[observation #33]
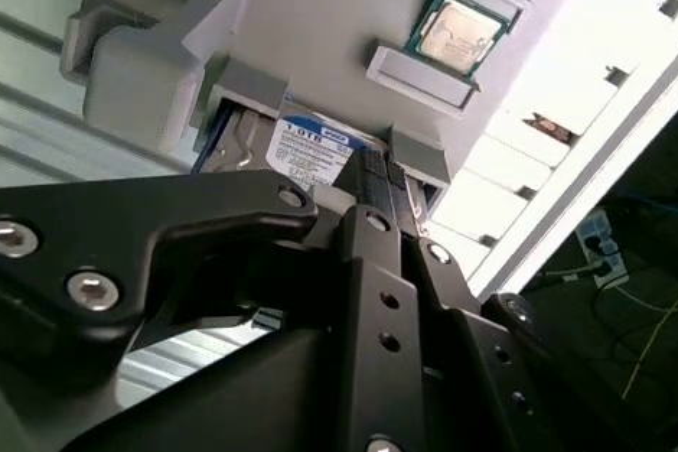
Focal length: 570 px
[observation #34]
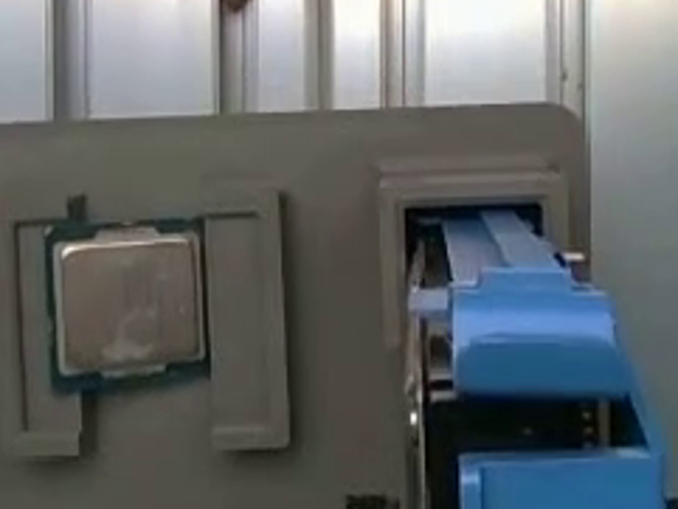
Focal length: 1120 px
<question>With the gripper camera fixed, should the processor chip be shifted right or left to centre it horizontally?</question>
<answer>right</answer>
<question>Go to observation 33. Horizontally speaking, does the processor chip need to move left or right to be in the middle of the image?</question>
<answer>left</answer>
